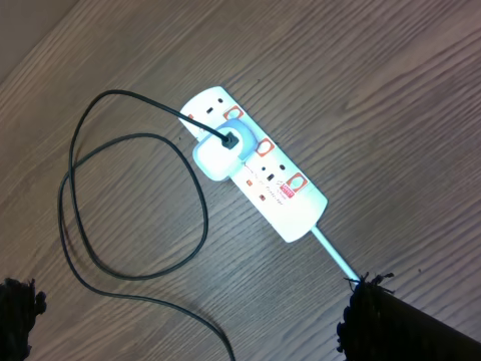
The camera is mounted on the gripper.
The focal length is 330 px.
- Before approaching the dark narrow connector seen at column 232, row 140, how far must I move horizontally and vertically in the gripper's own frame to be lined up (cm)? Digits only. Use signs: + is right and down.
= (3.9, 3.4)
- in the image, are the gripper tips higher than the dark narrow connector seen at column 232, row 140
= no
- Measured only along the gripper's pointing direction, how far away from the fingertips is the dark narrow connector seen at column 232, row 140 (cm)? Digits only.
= 25.5
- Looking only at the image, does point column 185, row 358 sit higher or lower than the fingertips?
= lower
